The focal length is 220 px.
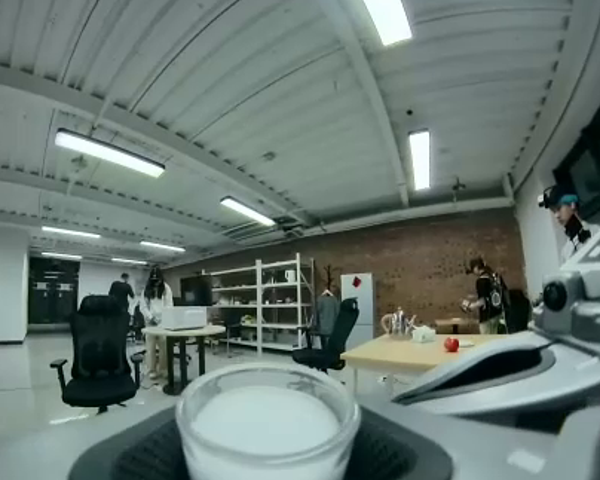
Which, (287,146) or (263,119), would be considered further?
(287,146)

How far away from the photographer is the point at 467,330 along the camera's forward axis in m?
2.73

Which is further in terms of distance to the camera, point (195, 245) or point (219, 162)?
point (195, 245)

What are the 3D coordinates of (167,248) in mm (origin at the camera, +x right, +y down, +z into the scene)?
(-3226, 116, 4908)

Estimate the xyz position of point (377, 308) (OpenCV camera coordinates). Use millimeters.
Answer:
(1345, 1113, 3618)

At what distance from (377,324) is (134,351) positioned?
449.2 centimetres

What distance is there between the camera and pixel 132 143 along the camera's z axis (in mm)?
1991

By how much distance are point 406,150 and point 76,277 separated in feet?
23.97

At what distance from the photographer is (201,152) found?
7.524 ft

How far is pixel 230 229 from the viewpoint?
182.57 inches

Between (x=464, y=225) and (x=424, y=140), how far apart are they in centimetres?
218.0

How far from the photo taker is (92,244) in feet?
13.56

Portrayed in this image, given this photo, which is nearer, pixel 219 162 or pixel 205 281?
pixel 219 162

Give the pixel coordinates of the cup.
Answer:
(271, 436)

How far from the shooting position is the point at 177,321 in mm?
1868

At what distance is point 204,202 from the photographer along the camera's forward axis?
11.649 feet

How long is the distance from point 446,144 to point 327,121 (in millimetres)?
1410

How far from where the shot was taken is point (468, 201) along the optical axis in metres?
3.16
